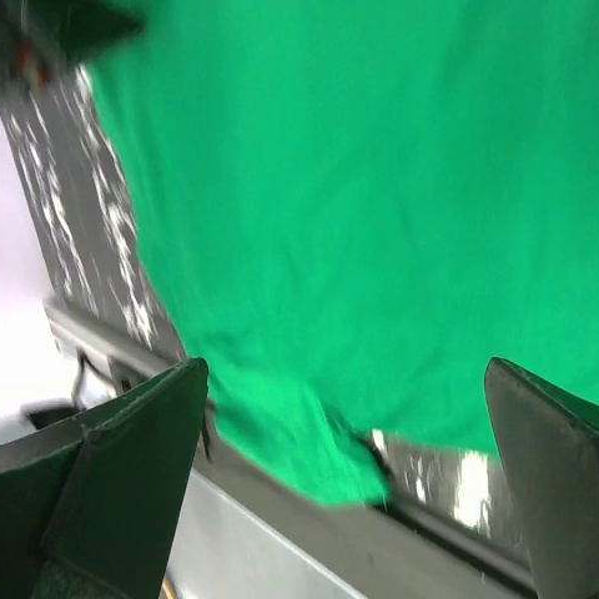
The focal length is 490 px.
how far left-right is the green fabric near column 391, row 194 relative to the hand
26 millimetres right
Forward distance along the approach axis, fingertips to the green fabric?
149 millimetres
